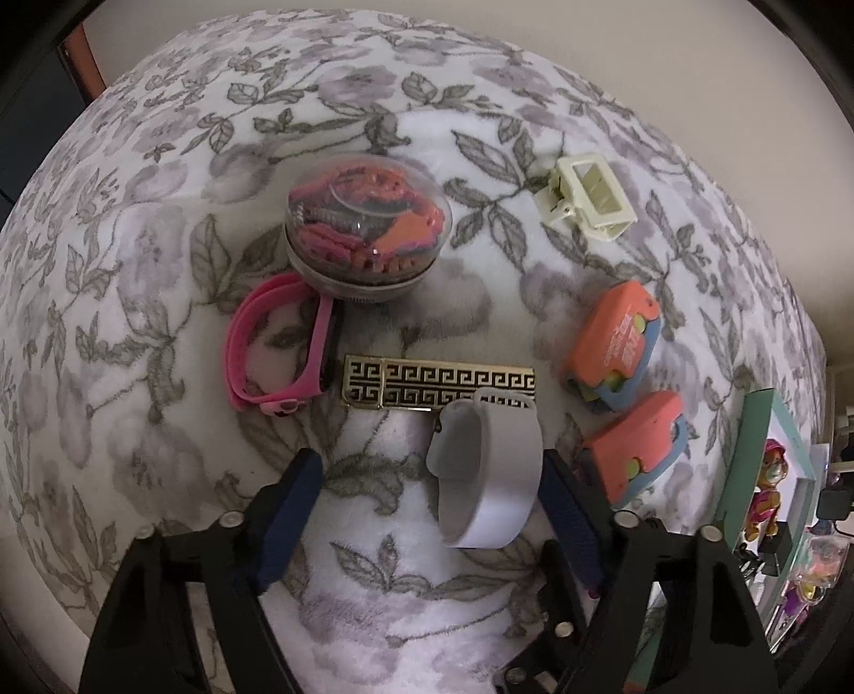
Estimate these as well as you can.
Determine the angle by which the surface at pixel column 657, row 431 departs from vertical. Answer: Approx. 88°.
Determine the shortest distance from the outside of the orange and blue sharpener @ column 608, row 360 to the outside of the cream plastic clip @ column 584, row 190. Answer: Approx. 0.032 meters.
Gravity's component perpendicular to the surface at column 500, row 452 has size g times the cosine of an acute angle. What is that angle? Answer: Approx. 20°.
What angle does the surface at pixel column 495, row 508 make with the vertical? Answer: Approx. 75°.
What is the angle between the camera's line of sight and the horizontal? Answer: Approx. 75°.
